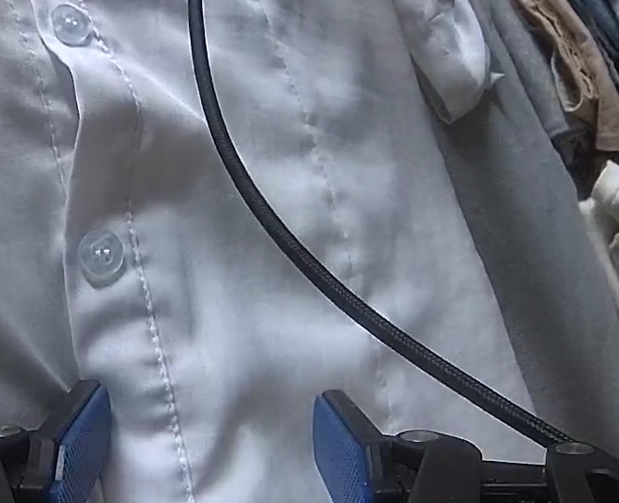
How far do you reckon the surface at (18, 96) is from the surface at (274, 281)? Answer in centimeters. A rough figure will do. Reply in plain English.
The distance is about 9 cm.
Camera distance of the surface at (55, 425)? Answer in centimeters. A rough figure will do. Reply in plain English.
That's 11 cm.
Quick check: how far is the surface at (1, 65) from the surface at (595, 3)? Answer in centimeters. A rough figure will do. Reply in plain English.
I'd say 55 cm.
